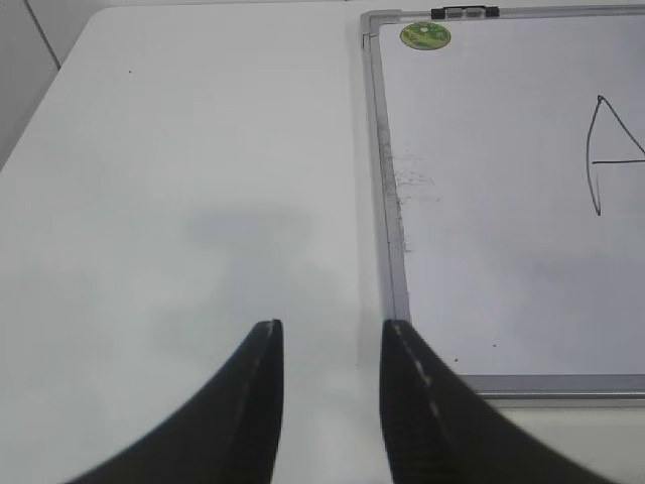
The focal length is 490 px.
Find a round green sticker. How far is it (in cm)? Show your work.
Position in the image: (424, 35)
Edges: (400, 36), (450, 36)
Size in pixels = 450 - 400 = 50 px
Actual size ~ 5.5 cm
Depth = focal length * actual size / size in pixels = 490 * 5.5 / 50 = 53.9 cm
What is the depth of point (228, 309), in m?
0.356
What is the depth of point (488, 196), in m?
0.410
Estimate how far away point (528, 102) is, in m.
0.481
